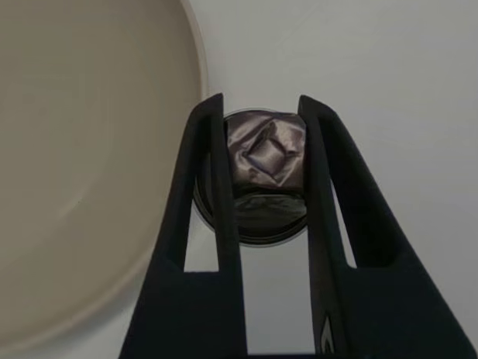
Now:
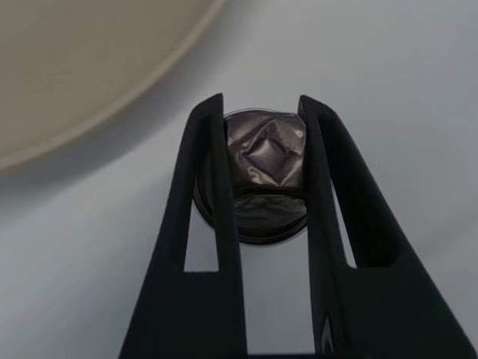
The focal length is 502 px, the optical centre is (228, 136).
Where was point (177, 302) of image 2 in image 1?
on the gripper
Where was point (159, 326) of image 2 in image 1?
on the gripper
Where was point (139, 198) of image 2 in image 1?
hidden
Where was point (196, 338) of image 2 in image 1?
on the gripper
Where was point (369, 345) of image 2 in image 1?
on the gripper
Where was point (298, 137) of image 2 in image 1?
on the gripper
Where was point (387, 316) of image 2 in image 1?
on the gripper
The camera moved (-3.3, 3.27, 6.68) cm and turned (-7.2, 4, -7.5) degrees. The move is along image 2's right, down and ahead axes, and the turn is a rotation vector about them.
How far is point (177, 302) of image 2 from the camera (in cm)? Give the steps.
In image 1: it moves with the camera, so can't triangulate
Depth by eye ~ 7.6 cm
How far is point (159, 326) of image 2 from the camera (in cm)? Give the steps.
In image 1: it moves with the camera, so can't triangulate
Depth by eye ~ 7.2 cm
